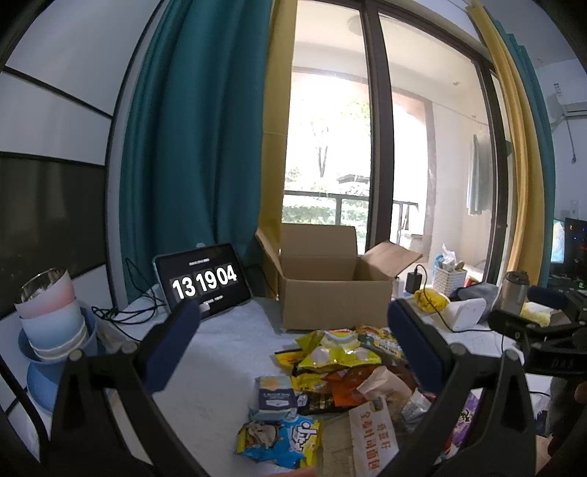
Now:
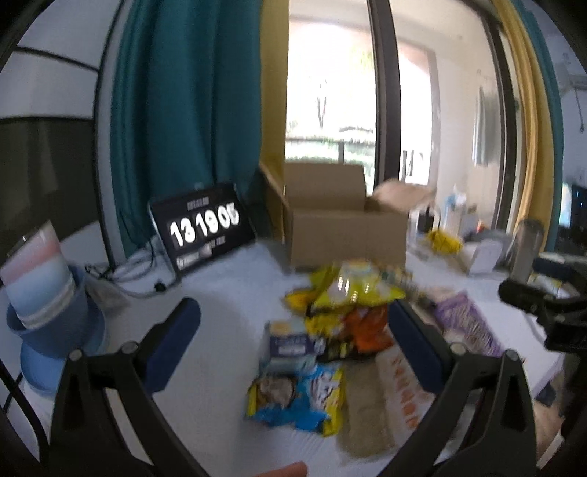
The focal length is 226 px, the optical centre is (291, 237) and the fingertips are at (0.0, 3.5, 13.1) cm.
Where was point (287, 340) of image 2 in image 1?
[274, 394]
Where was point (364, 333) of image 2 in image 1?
[341, 391]
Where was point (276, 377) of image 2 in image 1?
[263, 423]
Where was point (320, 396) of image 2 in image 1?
[299, 440]
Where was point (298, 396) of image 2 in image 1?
[280, 439]
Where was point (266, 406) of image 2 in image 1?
[253, 446]
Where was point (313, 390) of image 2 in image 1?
[293, 435]
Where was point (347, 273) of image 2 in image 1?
[329, 340]
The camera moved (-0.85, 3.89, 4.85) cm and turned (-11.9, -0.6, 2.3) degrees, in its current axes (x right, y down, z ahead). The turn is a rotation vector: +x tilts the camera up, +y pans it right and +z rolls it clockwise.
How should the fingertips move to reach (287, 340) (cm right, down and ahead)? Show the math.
Match in image 1: (274, 394)
Lens distortion: too large to triangulate
Depth ≈ 25.3 cm
Right of the camera ≈ -0.4 cm
Down from the camera ≈ 12.5 cm
From the fingertips = (right, down, depth) - fingertips = (-0.4, 12.5, 25.3) - (0.0, 3.5, 13.1) = (-0.4, 9.0, 12.2) cm
Is that point where the fingertips would close? no
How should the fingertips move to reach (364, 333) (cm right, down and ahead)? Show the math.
Match in image 1: (341, 391)
Lens distortion: too large to triangulate
Depth ≈ 25.5 cm
Right of the camera ≈ 9.2 cm
Down from the camera ≈ 12.2 cm
From the fingertips = (right, down, depth) - fingertips = (9.2, 12.2, 25.5) - (0.0, 3.5, 13.1) = (9.2, 8.7, 12.4) cm
Is that point where the fingertips would close? no
